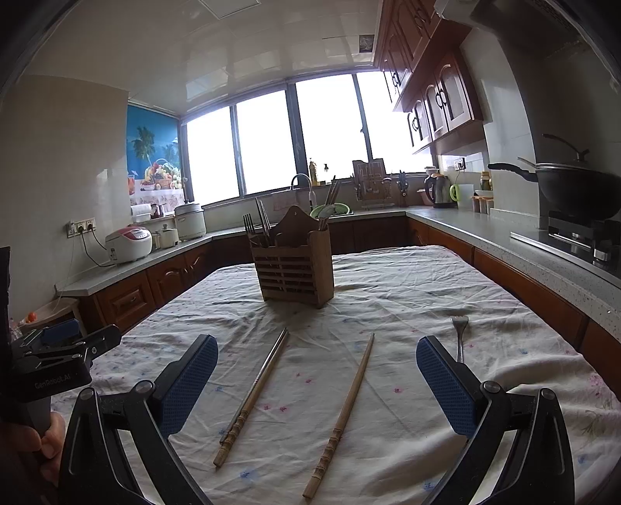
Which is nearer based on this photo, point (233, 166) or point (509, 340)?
point (509, 340)

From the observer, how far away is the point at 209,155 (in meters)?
2.292

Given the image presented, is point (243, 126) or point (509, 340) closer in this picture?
point (509, 340)

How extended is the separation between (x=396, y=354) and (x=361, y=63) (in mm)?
2590

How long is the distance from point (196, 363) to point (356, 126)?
243.5cm

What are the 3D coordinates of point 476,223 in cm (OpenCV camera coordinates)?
(61.3, -16.4, 74.9)

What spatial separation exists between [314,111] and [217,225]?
154.3 cm

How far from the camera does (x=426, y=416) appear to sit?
0.550 ft

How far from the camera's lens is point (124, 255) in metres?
1.113

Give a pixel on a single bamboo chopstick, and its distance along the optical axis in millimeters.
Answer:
[342,420], 185 millimeters

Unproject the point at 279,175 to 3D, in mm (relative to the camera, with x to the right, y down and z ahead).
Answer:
(-365, -916, 2274)

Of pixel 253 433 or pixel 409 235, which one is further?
pixel 409 235

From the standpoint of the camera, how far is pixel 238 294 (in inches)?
21.74

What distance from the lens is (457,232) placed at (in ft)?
2.242

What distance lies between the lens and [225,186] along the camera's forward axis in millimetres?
2370

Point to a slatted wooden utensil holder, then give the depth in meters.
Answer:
(294,268), 0.436 meters

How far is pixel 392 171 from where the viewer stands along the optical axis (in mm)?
2069

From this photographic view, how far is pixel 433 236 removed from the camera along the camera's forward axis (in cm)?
97.7

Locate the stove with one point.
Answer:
[569, 243]

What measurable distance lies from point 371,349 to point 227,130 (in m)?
2.685

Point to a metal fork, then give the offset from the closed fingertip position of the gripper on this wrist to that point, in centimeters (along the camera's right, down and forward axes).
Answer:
[459, 334], offset (18.9, 5.3, 13.8)
